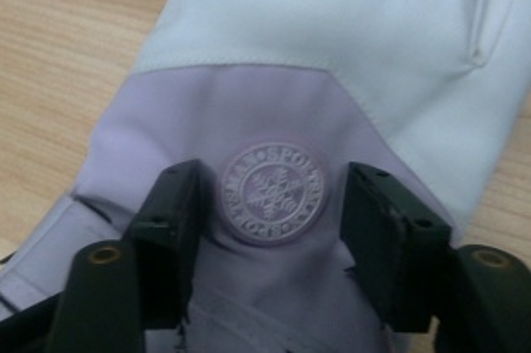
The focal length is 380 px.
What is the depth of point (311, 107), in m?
0.09
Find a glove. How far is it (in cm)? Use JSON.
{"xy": [418, 38], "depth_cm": 9.5}
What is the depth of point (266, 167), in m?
0.09
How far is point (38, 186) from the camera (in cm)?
12.8
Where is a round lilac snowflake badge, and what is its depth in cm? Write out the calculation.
Location: (273, 176)
Edges: (219, 193), (324, 193)
Size in pixels = 324 - 219 = 105 px
Real size ≈ 2.6 cm
Depth = focal length * real size / size in pixels = 380 * 2.6 / 105 = 9.4 cm
